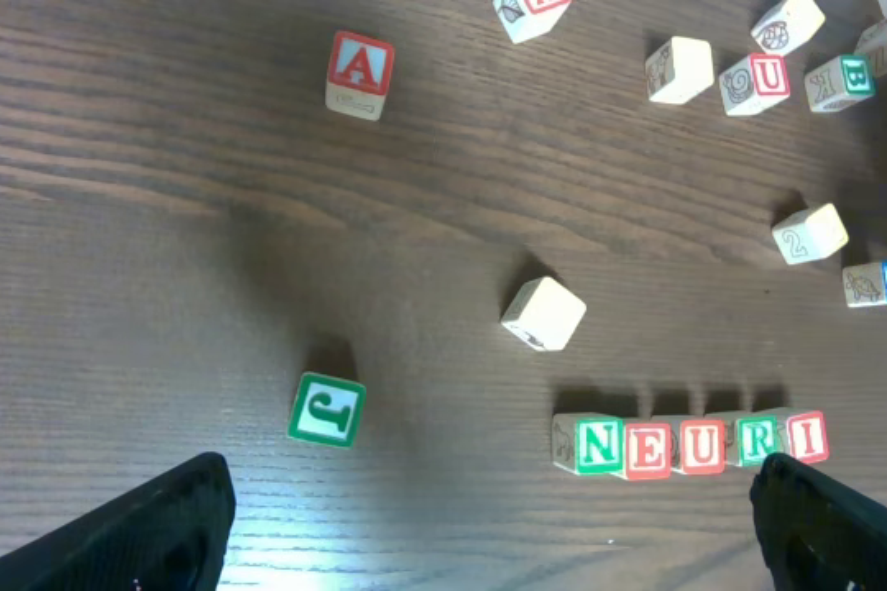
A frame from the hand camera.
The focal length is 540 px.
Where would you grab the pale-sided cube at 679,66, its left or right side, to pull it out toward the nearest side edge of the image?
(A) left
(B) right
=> (B)
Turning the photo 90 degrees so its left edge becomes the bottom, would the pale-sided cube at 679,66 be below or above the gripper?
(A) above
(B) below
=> (A)
